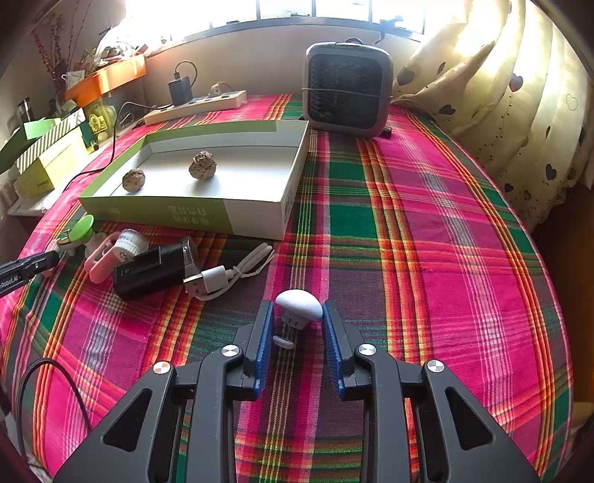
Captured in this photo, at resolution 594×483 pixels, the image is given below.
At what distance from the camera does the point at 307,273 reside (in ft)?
0.48

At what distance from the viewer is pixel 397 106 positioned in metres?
0.43

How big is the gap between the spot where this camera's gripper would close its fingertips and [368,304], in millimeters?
44

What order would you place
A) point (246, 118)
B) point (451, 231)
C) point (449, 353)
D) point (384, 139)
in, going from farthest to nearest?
point (246, 118), point (384, 139), point (451, 231), point (449, 353)

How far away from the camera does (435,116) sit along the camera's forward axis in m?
0.40

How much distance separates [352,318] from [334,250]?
5.1 cm

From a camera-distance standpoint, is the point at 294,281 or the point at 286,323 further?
the point at 294,281

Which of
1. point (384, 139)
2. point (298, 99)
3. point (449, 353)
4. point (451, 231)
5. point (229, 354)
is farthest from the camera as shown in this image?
point (298, 99)

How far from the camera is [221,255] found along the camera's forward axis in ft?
0.51

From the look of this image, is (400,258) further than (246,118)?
No

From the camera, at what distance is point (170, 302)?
13.2 cm

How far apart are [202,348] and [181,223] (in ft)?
0.33

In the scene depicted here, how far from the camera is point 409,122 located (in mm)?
362

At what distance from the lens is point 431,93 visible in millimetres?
343

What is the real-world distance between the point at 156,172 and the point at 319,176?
0.656 feet

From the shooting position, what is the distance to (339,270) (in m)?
0.15

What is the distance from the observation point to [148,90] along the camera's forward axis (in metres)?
0.47

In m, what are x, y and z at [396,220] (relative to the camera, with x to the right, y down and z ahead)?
(0.084, -0.024, 0.175)

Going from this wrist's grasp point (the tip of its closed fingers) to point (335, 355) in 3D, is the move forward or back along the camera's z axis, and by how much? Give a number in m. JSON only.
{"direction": "back", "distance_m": 0.053}

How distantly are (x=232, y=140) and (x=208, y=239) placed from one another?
0.500ft

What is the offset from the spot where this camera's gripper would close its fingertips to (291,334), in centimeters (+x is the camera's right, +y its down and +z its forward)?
(-0.3, 1.1, -0.8)

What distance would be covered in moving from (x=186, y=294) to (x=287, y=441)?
10.8cm

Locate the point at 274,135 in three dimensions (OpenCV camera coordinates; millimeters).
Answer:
(-24, -132, 239)

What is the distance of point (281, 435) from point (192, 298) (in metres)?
0.10

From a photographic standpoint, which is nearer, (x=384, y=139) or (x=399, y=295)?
(x=399, y=295)

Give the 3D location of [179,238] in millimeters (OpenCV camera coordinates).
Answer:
(-93, -9, 167)

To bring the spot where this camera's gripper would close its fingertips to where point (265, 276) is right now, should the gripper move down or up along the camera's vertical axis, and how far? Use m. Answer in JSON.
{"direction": "up", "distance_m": 0.019}
